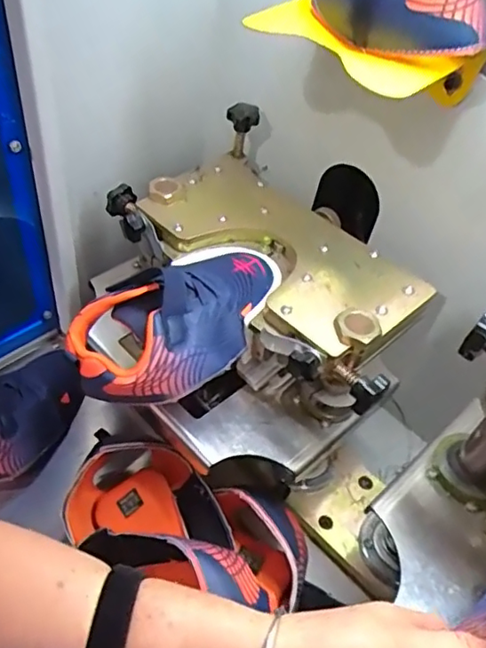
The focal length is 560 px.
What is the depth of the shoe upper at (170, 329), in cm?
49.0
